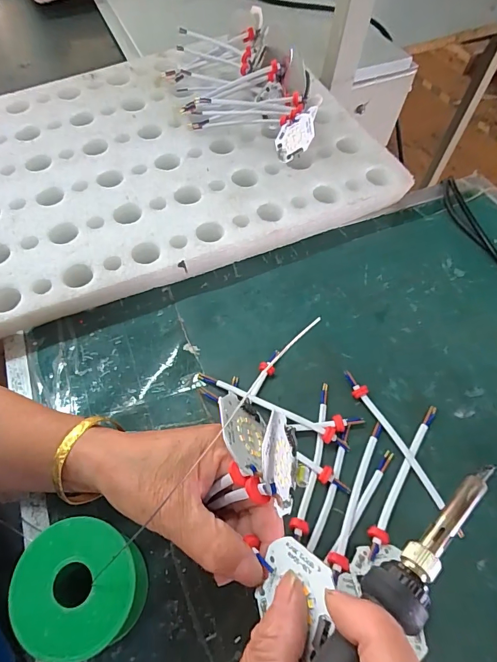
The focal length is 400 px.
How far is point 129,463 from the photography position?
0.215 m

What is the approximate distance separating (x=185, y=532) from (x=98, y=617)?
74 millimetres

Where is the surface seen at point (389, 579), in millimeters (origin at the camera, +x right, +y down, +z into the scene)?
(53, 96, 161)

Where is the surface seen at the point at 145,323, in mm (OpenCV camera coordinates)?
(-106, -7, 387)

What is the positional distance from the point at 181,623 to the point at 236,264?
1.057ft

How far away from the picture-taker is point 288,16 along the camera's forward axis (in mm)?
779

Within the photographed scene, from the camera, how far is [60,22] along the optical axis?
31.69 inches

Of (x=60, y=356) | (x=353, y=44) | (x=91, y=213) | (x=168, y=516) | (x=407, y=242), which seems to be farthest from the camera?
(x=353, y=44)

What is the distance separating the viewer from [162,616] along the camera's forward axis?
0.262m

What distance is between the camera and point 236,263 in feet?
1.437

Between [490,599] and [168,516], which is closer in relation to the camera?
[168,516]

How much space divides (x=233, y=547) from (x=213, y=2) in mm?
949

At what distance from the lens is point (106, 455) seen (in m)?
0.222

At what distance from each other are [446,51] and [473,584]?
2.663 m

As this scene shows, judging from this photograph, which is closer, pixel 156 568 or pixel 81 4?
pixel 156 568

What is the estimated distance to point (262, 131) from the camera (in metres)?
0.482

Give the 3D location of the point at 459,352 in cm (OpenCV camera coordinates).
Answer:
(19.1, 2.1, 39.9)

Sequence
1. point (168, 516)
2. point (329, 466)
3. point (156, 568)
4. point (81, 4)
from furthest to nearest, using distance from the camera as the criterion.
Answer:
point (81, 4) > point (329, 466) > point (156, 568) > point (168, 516)

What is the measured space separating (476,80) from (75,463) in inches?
52.04

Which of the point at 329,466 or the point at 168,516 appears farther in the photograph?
the point at 329,466

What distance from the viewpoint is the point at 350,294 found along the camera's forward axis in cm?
42.8

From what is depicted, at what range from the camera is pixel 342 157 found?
0.487m

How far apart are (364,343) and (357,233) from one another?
150mm
